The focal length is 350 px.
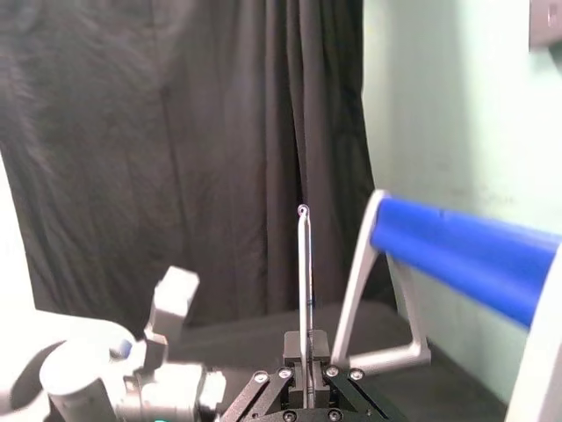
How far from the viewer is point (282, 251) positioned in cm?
105.0

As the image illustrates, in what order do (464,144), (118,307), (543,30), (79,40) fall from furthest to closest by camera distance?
1. (118,307)
2. (79,40)
3. (464,144)
4. (543,30)

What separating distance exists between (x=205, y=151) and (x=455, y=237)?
97.8 cm

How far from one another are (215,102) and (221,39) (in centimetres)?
19.9

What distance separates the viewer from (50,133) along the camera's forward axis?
1.237 m

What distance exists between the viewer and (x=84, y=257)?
1.295 m

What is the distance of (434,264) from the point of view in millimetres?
357

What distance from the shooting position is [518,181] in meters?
0.699

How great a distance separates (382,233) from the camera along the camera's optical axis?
0.465 m

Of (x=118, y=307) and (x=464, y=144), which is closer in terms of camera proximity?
(x=464, y=144)

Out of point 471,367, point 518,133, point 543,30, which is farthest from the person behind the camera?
point 471,367

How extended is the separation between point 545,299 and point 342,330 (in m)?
0.317

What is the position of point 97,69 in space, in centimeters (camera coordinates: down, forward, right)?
(-50.6, 117.5, -64.3)

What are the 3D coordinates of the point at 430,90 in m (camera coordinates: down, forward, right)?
(-0.341, 0.933, 0.397)

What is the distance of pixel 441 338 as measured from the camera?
1.056 m

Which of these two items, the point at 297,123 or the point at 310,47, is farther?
the point at 297,123

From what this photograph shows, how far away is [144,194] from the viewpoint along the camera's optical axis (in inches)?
48.34

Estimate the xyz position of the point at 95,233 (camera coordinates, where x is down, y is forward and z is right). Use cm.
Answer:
(6.2, 127.7, -70.3)

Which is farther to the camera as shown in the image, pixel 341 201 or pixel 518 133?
pixel 341 201

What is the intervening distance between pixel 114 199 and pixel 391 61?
106.2 centimetres

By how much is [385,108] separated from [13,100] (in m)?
1.324

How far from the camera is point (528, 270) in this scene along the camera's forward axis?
25.3 centimetres

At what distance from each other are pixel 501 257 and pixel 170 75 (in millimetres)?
1143
